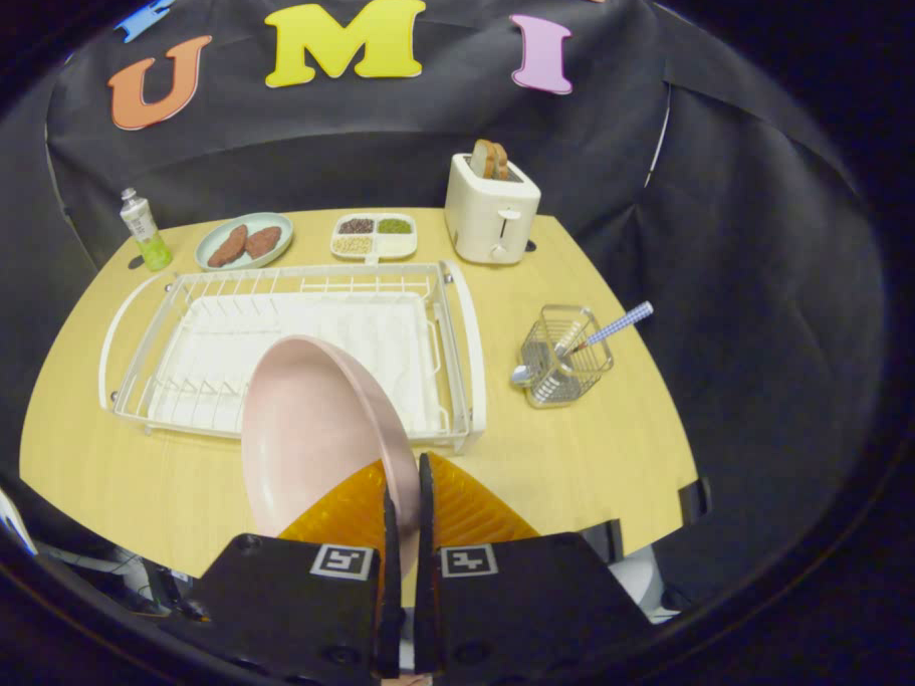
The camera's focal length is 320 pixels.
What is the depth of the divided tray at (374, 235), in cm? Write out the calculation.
True size ~ 17.2 cm
Edge pixels: (330, 240), (418, 235)
Size in the image = sqrt((418 - 330)**2 + (240 - 235)**2) = 88 px
Distance from the camera = focal length * true size / size in the image = 320 * 17.2 / 88 = 62.5 cm
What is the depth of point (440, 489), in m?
0.114
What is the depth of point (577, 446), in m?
0.331
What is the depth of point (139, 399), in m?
0.327
